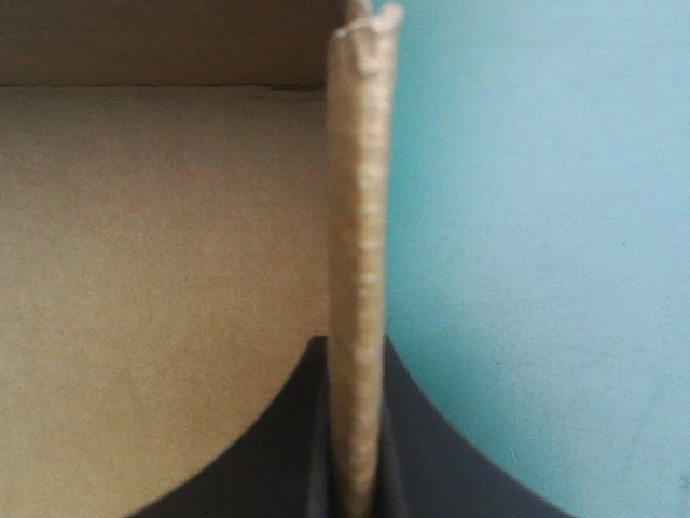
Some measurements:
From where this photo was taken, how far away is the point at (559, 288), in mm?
367 mm
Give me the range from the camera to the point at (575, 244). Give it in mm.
374 mm
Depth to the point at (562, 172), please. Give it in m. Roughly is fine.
0.39 m
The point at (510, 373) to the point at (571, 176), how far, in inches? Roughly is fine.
6 in
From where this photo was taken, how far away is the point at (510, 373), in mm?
357 mm
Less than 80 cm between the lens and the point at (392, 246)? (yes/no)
yes
